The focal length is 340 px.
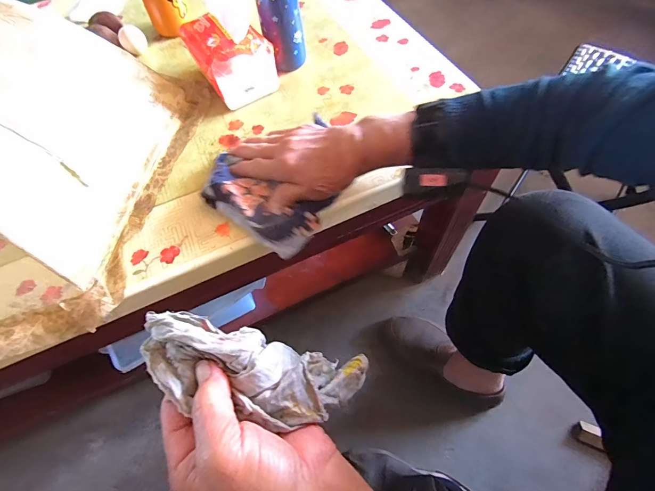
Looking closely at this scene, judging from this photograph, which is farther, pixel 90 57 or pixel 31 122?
pixel 90 57

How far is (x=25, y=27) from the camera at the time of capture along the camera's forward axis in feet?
1.262

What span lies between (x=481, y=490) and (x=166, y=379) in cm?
72.0

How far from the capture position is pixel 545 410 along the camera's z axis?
74.1cm

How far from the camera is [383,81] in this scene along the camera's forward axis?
538 mm

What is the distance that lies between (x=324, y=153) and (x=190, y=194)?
7.65 inches

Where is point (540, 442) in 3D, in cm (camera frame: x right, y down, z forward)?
(45.3, 41.8, 71.4)

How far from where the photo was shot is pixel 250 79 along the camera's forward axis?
0.504 meters

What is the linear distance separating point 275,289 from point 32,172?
1.605 ft

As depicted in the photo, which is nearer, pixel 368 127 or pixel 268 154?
pixel 368 127

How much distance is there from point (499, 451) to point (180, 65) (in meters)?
0.990

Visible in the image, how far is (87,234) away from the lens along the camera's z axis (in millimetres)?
383

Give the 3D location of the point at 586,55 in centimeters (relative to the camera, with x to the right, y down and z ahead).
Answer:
(60.7, -44.6, 79.0)

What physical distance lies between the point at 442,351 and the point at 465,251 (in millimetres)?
303

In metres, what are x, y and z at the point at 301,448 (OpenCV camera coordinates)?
(-0.017, 0.134, 0.221)

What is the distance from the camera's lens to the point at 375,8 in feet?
2.100

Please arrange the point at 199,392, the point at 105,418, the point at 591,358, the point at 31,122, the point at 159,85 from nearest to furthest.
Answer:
the point at 199,392 → the point at 31,122 → the point at 591,358 → the point at 159,85 → the point at 105,418

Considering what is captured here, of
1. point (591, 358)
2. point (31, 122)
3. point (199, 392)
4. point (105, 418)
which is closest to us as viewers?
point (199, 392)

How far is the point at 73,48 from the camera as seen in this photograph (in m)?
0.414

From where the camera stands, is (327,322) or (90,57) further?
(327,322)

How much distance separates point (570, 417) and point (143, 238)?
35.34 inches

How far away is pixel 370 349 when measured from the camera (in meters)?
0.802

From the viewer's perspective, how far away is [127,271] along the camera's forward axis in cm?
39.5
